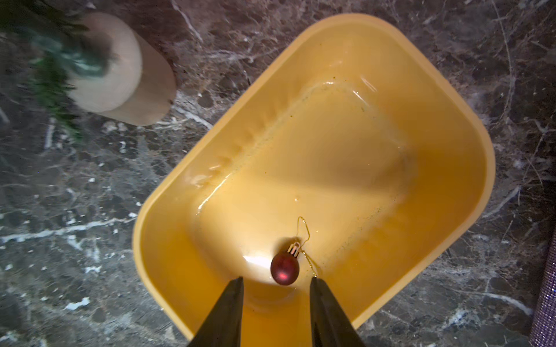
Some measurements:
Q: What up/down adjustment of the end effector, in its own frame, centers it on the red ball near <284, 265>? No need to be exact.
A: The gripper should go 6 cm down.
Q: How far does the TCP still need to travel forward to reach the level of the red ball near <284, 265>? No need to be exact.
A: Estimated 6 cm.
